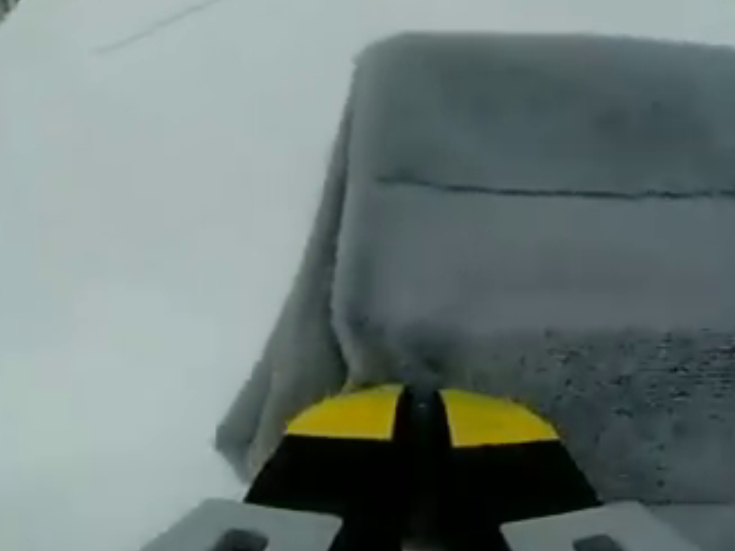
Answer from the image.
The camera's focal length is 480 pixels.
Q1. Compute the depth of the grey folded towel at <688, 253> in camera coordinates. Use cm.
A1. 11.2 cm.

Q2. Compute the depth of the white table at <126, 142> in camera coordinates. Use cm.
A2. 24.7 cm.

Q3. Compute the depth of point <410, 57> in camera coordinates. Use cm.
A3. 15.2 cm.

Q4. Compute the depth of point <109, 457> in camera coordinates. Use cm.
A4. 15.5 cm.

Q5. Compute the depth of point <55, 120> in camera coordinates. Use cm.
A5. 30.2 cm.

Q6. Compute the depth of point <70, 127> in camera coordinates. Use cm.
A6. 28.3 cm.

